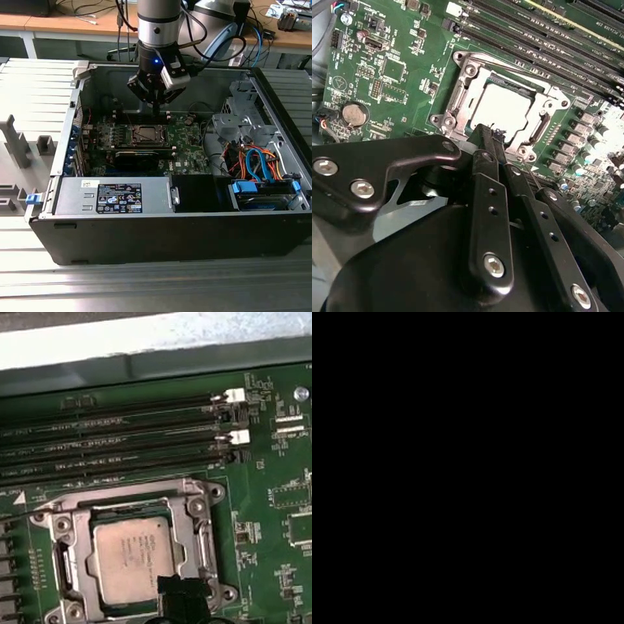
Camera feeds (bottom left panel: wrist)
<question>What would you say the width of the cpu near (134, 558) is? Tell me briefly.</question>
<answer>About 1.7 in, judging by the image.</answer>
